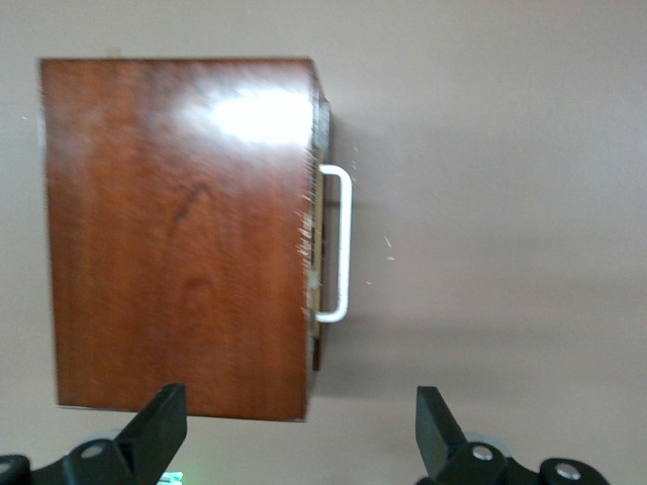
**Distance of the spot at (573, 62) from the lens in centimetres?**
about 52.2 centimetres

**As seen in the photo, which lies farther from the camera: the spot at (226, 333) or the spot at (177, 388)?**
the spot at (226, 333)

**Tell me the distance from the viewpoint to the spot at (57, 353). Report lengths in centimetres.**
about 39.2 centimetres

**Figure out whether the spot at (571, 372) or the spot at (94, 190) is nearer the camera.**
the spot at (94, 190)

**The spot at (573, 62) is how far from the spot at (57, 353) in centimetres?**
about 71.3 centimetres

